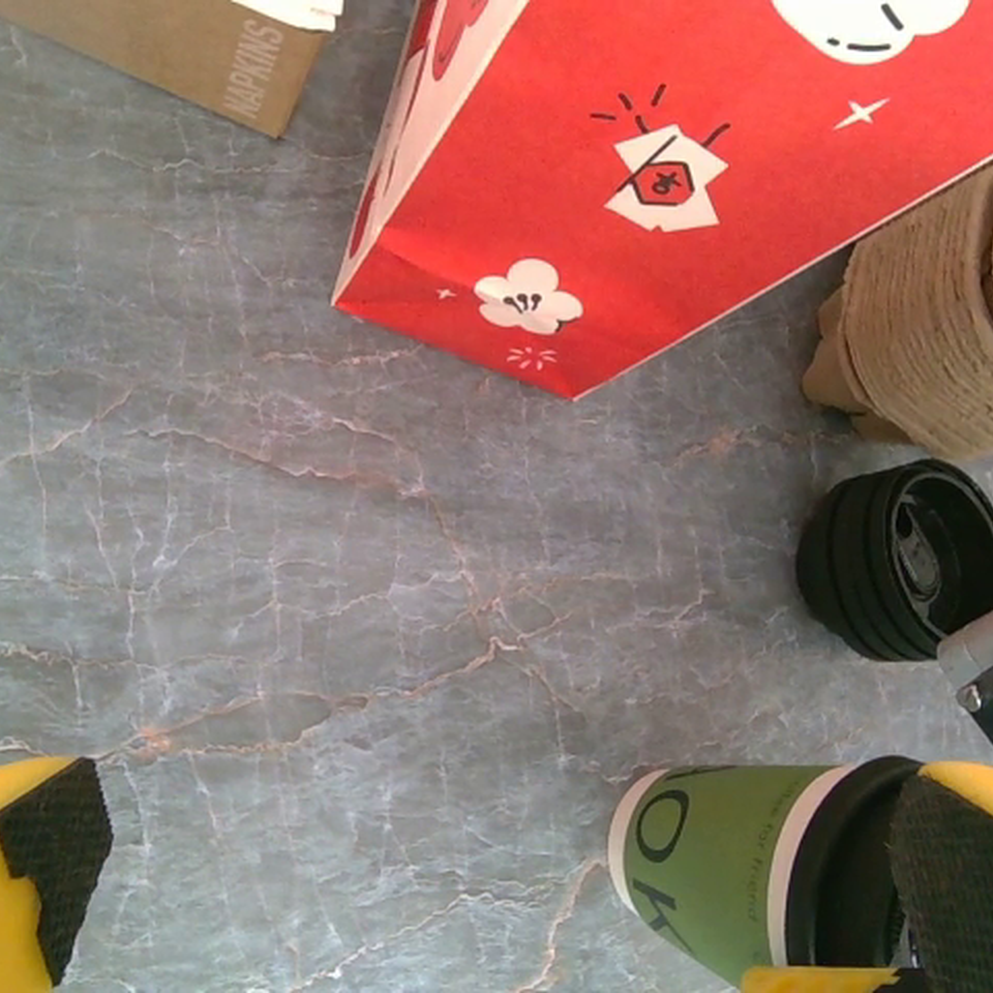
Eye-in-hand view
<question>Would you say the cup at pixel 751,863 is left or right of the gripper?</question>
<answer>right</answer>
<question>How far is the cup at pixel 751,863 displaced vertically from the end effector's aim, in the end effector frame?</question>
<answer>0.131 metres down</answer>
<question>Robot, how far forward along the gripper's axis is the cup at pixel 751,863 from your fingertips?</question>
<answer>0.101 metres</answer>
